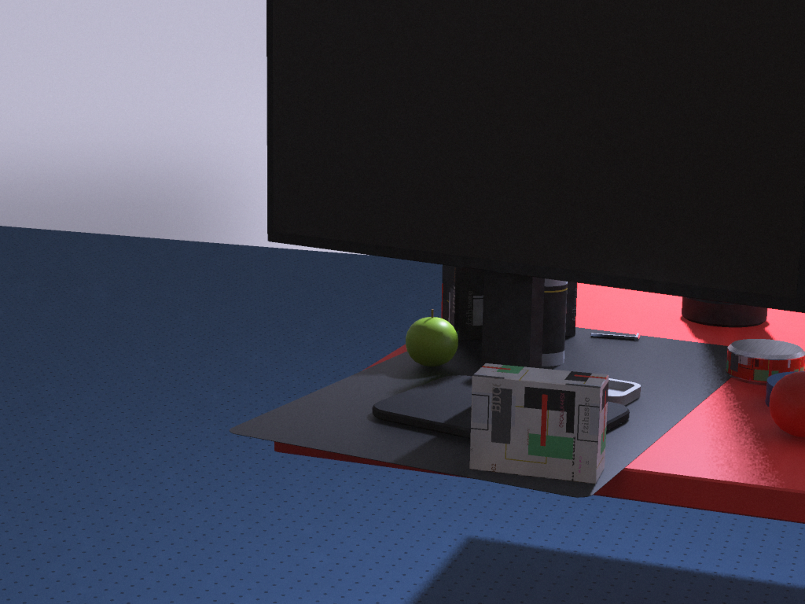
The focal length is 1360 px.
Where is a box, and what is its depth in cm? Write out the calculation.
Location: (538, 422)
Edge pixels: (471, 417), (605, 429)
Size in pixels = sqrt((605 - 471)**2 + (429 - 417)**2) = 135 px
Actual size ~ 11.7 cm
Distance from the camera = focal length * actual size / size in pixels = 1360 * 11.7 / 135 = 117.9 cm
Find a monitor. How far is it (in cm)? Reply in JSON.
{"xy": [543, 153], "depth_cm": 128.1}
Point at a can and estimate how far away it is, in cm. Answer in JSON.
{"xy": [762, 359], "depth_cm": 148.3}
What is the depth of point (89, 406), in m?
3.835
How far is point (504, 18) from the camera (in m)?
1.281
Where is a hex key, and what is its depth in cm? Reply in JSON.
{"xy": [615, 336], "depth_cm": 169.7}
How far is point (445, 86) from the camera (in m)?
1.330
